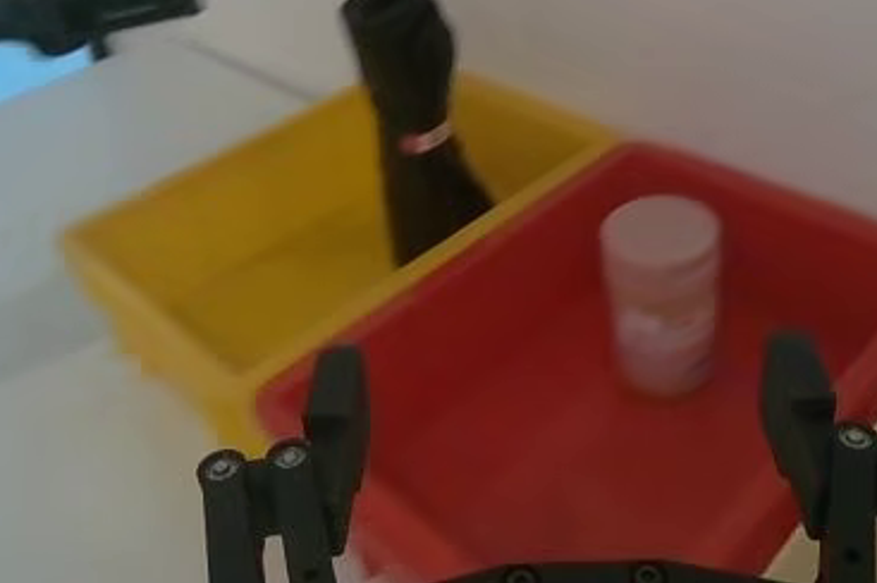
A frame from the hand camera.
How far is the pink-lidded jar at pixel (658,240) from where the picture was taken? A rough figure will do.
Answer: 0.40 m
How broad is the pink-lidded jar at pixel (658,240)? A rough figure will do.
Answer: 0.05 m
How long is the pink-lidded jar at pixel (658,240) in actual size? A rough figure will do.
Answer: 0.09 m
